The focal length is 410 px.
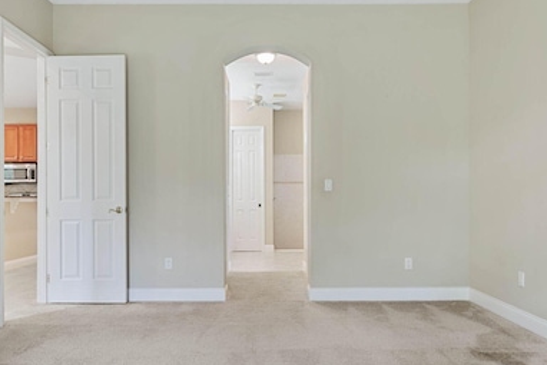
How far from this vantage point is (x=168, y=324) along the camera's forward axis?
10.8ft

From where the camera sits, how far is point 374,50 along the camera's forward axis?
4166mm

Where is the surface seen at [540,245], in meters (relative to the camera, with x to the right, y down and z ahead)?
(1.99, 0.48, 3.02)

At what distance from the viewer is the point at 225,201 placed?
4.15 meters

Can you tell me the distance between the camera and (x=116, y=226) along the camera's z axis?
3.92 meters

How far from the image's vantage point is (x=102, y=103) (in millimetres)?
3992

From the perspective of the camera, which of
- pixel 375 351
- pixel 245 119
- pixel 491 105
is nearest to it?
pixel 375 351

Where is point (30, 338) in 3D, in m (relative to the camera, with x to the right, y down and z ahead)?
(-1.77, 1.15, 2.93)

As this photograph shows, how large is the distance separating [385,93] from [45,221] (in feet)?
11.7

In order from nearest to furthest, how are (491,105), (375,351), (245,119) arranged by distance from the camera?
(375,351), (491,105), (245,119)

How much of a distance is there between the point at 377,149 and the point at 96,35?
300cm

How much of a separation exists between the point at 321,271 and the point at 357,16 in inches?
101

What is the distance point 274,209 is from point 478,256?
5.01m

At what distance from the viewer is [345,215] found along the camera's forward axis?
4080mm

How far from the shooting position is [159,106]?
4109 mm

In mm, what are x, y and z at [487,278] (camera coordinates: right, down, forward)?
(1974, 892, 3723)

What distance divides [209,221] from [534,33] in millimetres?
3136

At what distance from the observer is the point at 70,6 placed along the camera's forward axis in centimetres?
414

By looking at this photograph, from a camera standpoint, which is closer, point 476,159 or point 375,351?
point 375,351

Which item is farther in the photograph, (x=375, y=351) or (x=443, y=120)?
(x=443, y=120)

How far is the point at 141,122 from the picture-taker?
4.09 metres

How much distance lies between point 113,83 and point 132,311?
216 cm

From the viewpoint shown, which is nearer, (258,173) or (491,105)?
(491,105)
